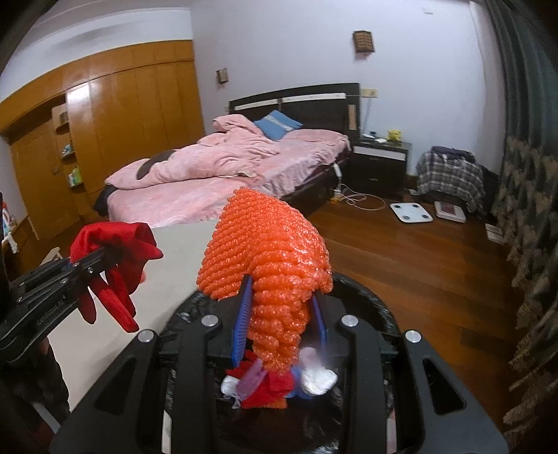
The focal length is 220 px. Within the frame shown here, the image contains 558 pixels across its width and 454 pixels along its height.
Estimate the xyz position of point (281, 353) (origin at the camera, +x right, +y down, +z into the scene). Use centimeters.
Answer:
(0.1, 6.5, 9.8)

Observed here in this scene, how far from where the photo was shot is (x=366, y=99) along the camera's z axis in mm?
1667

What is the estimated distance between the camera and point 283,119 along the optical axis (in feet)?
7.086

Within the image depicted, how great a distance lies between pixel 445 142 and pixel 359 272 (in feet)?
4.891

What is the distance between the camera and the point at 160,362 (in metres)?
0.058

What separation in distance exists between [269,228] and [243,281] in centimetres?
3.6

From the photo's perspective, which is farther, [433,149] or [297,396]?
[433,149]

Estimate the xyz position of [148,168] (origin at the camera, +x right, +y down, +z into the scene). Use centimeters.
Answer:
(-95.8, -44.4, 130.5)

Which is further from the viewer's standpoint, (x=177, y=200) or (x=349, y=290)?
(x=177, y=200)

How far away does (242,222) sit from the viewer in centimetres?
15.5

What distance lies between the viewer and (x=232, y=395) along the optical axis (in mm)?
286

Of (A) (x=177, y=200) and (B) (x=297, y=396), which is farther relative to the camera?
(A) (x=177, y=200)

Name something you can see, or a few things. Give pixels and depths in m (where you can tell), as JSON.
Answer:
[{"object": "orange foam fruit net", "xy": [268, 251]}, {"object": "bin", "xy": [369, 297], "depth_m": 0.292}, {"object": "plaid bag", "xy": [450, 174], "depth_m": 1.276}, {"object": "dark nightstand", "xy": [379, 161], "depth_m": 1.562}, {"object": "white scale", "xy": [412, 211], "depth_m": 1.438}, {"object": "wooden wardrobe", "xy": [104, 122]}]

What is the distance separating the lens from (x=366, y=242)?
123.3cm

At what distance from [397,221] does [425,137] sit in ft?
2.995

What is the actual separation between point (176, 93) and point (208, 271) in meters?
3.820

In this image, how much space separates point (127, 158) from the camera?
2.482 metres

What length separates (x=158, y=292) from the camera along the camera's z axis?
14.79 inches
